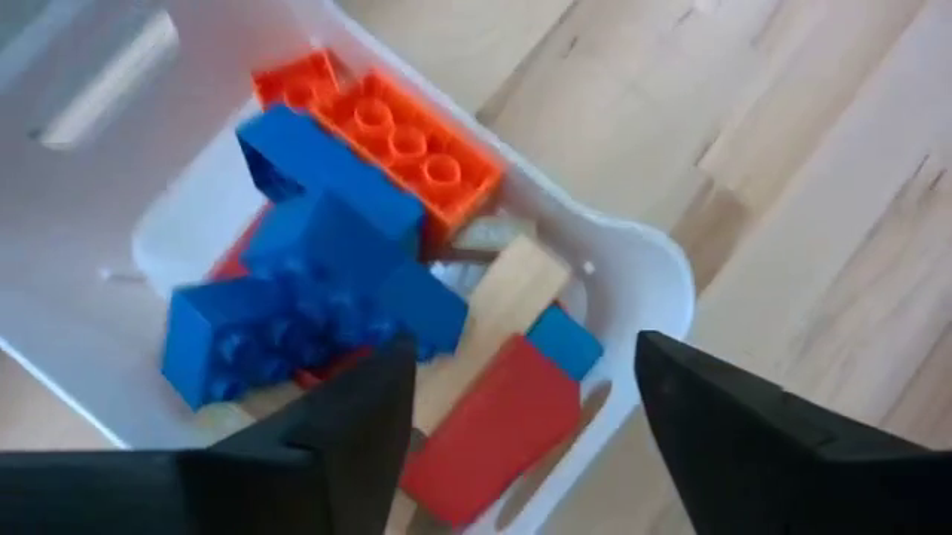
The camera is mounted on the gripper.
In the eye-in-hand camera, how far vertically is the small orange plastic brick at (438, 165) from the gripper's approach line? In millimetres, please. Reply in plain English. Aligning the fingers with the small orange plastic brick at (438, 165), as seen in the wrist camera, takes a vertical move of 32 mm up.
In the direction the fingers point, how far is the small orange plastic brick at (438, 165) ahead of the jaws? In millimetres, please. Reply in plain English. Counting only the direction the gripper points, the small orange plastic brick at (438, 165) is ahead of the jaw tips by 78 mm.
what's the side-to-side gap from the fingers to the small orange plastic brick at (438, 165)
In millimetres, please. Reply in plain English. The side offset from the fingertips to the small orange plastic brick at (438, 165) works out to 26 mm to the left.
whats the distance to the blue block at (563, 341) from the gripper fingers
In millimetres, please. Reply in plain English. The separation between the fingertips and the blue block at (563, 341) measures 56 mm.
